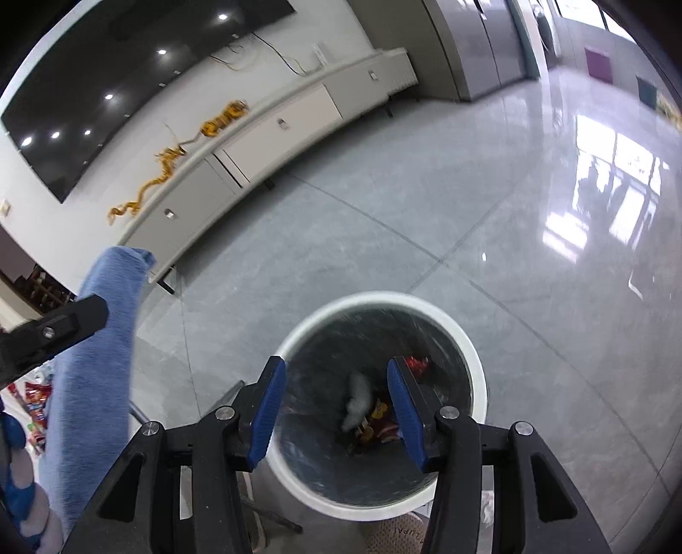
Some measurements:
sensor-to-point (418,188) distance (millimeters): 797
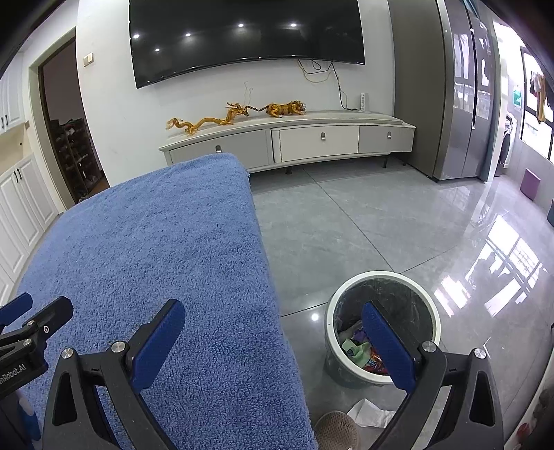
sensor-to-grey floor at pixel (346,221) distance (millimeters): 1007
